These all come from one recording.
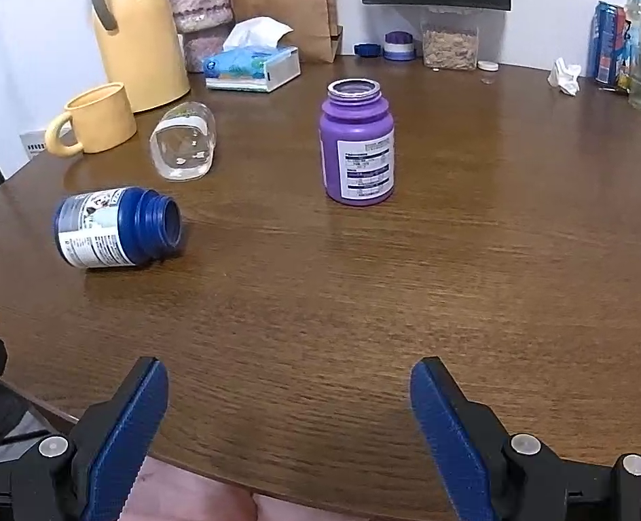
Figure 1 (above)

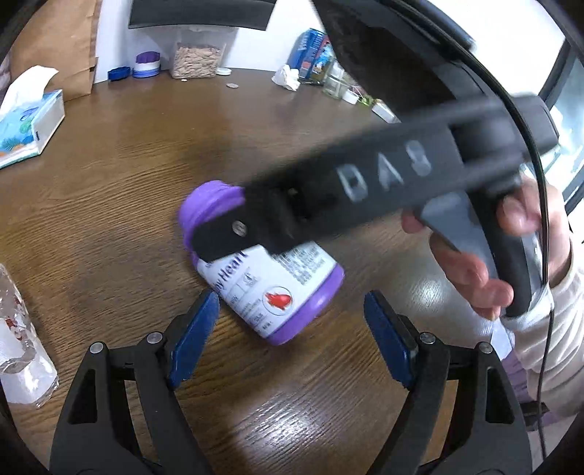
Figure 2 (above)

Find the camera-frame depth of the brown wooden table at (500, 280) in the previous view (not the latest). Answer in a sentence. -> That's 279 mm.
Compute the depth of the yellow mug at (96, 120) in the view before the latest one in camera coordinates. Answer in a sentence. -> It's about 489 mm away.
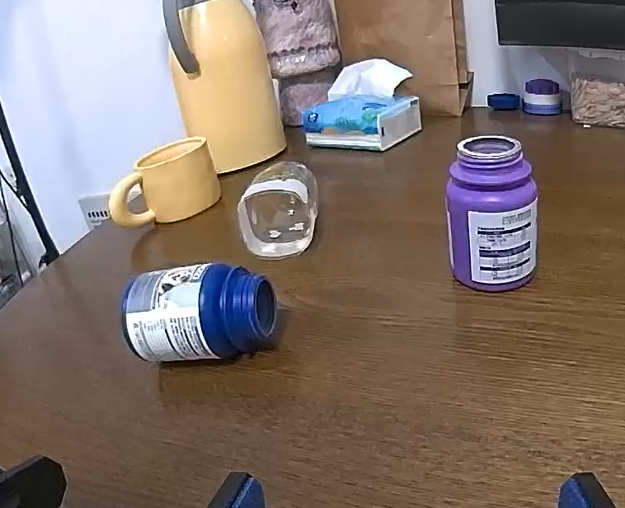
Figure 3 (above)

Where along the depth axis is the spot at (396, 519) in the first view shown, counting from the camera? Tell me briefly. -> Approximately 170 mm.
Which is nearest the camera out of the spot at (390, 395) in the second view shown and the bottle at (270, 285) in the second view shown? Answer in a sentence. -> That would be the bottle at (270, 285) in the second view shown.
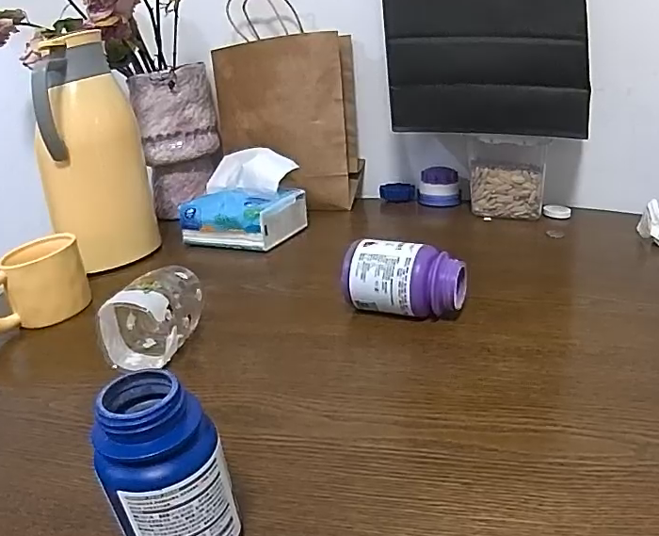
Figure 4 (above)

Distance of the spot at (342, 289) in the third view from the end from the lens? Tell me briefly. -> 183 mm.
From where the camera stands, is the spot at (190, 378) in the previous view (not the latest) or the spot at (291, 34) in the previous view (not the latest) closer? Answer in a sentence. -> It looks like the spot at (190, 378) in the previous view (not the latest) is nearer.
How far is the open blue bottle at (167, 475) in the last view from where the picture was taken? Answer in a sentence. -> I'd estimate 232 mm.
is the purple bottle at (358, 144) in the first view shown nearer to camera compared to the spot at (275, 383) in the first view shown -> no
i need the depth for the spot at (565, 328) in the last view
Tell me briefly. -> About 468 mm from the camera.
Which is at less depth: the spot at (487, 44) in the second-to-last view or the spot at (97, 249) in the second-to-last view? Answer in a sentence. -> The spot at (97, 249) in the second-to-last view is closest.
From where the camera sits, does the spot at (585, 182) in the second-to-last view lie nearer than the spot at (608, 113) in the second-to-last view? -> yes
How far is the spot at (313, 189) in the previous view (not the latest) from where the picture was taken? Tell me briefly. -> 479 mm, roughly.
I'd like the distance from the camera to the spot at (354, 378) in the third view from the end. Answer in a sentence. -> It's 139 mm away.
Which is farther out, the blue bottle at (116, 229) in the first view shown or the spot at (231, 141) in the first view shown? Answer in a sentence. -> I'd go with the spot at (231, 141) in the first view shown.
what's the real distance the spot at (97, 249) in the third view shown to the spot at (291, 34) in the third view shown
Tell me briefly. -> 443 mm
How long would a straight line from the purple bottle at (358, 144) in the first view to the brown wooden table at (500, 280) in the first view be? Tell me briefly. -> Around 148 mm.
